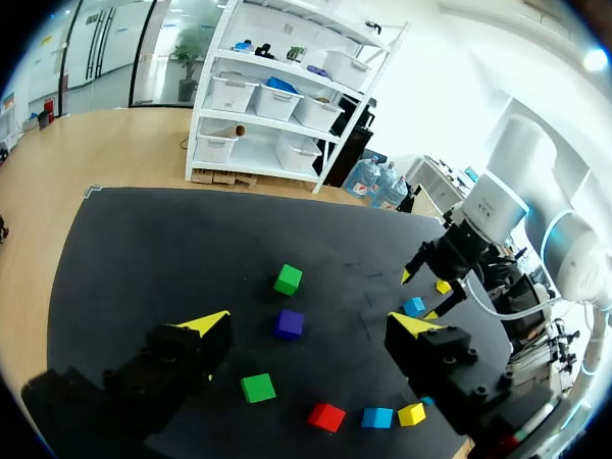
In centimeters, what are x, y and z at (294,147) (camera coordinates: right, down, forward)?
(-9.8, -68.0, 168.6)

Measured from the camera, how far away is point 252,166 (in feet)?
5.201

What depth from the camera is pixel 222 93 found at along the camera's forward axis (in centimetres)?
107.6

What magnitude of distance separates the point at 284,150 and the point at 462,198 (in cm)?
208.7

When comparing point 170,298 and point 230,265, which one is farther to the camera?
point 230,265

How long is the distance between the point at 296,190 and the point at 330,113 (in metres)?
0.747

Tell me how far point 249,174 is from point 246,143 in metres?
0.355

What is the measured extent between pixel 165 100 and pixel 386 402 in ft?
11.933

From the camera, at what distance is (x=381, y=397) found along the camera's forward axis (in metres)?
0.236

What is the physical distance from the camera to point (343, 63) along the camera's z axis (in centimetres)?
110.9

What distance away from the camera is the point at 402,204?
1957 millimetres

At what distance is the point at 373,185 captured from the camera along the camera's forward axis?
2247 mm

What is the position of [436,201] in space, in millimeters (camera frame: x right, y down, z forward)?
(2101, -471, 3003)

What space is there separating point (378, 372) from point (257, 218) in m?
0.344

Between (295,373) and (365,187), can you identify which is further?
(365,187)

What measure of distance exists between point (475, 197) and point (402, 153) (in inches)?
110.30

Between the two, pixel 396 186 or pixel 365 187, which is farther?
pixel 365 187

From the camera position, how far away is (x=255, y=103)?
1291mm

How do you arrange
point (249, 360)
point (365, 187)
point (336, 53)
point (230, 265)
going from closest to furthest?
point (249, 360), point (230, 265), point (336, 53), point (365, 187)

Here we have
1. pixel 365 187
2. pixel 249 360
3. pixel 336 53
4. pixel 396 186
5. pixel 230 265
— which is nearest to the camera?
pixel 249 360

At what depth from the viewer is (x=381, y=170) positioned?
2239mm

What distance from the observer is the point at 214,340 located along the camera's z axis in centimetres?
7.8

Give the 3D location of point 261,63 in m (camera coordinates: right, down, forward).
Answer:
(-0.282, -1.050, 1.037)
